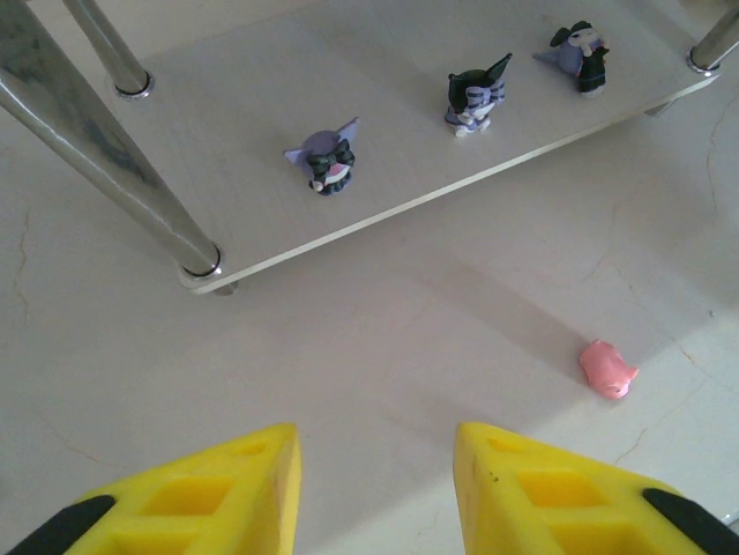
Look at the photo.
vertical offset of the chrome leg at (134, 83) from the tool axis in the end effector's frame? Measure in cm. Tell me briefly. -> Go 5.6 cm up.
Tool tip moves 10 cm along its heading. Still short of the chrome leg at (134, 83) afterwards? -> yes
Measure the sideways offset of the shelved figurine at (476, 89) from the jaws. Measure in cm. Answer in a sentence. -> The left/right displacement of the shelved figurine at (476, 89) relative to the tool tip is 7.1 cm right.
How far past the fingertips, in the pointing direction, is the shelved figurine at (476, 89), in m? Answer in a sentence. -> The axial distance from the jaws to the shelved figurine at (476, 89) is 0.273 m.
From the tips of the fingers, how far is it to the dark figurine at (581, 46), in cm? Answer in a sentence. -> The gap from the gripper tips to the dark figurine at (581, 46) is around 37.9 cm.
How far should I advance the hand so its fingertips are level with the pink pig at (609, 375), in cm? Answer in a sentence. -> Looking down the gripper's axis, the fingertips are behind the pink pig at (609, 375) by 22.5 cm.
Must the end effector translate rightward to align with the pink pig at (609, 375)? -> yes
